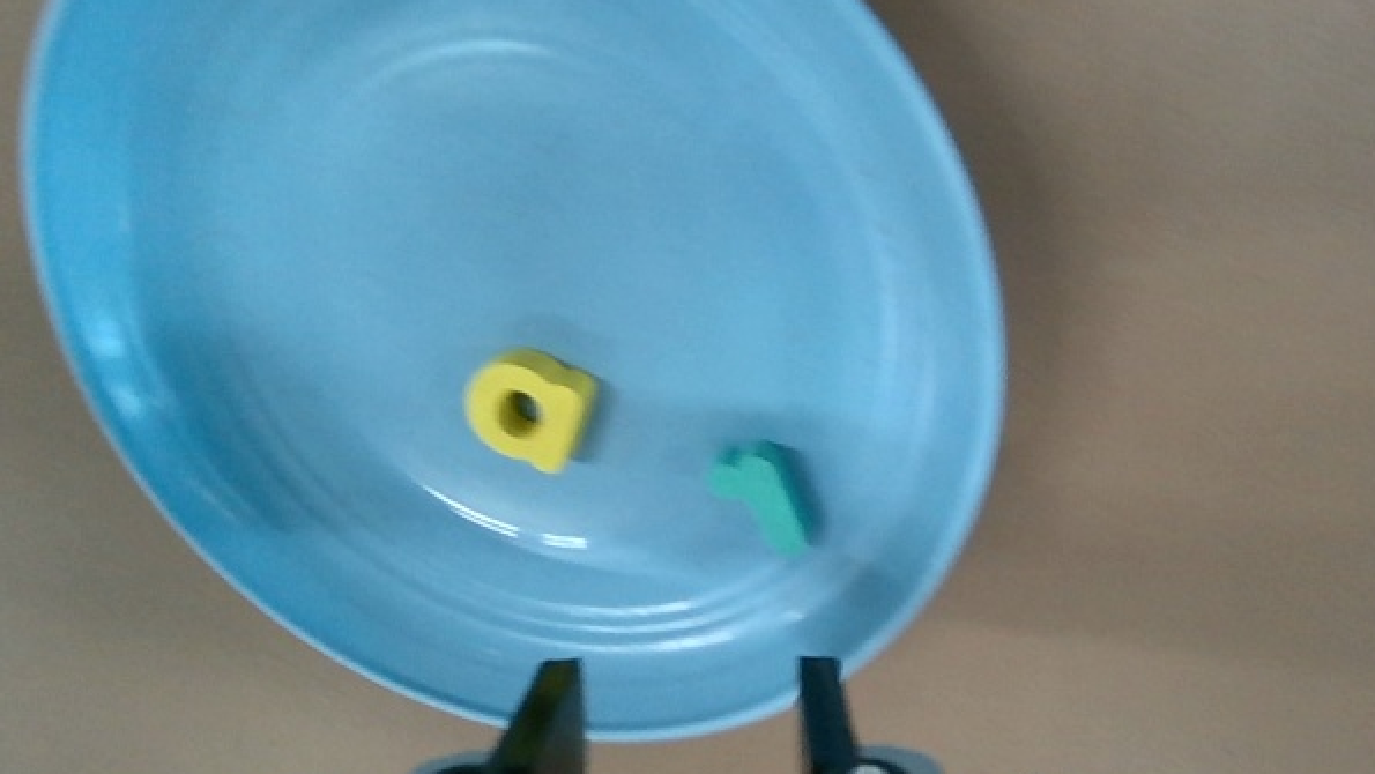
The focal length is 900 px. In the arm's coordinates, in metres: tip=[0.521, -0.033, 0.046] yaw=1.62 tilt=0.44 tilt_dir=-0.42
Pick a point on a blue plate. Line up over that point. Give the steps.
Blue plate: at (278, 84)
Going straight down, the gripper lands at: (745, 544)
Gap right in the picture ≈ -0.092 m
Gap up in the picture ≈ 0.102 m
Picture right, in the arm's axes = (cos(yaw), sin(yaw)) = (cos(1.62), sin(1.62)) = (-0.049, 0.999)
Picture up, in the arm's axes = (-sin(yaw), cos(yaw)) = (-0.999, -0.049)
Move = gap right × picture right + gap up × picture up = -0.092 × (-0.049, 0.999) + 0.102 × (-0.999, -0.049) = (-0.097, -0.097) m
Goal = tip + move = (0.521, -0.033) + (-0.097, -0.097) = (0.424, -0.130) m
Distance to move = √((-0.097)² + (-0.097)²) = 0.137 m
Lined up to begin with (within 0.02 m)? 0.137 ≥ 0.02, so no
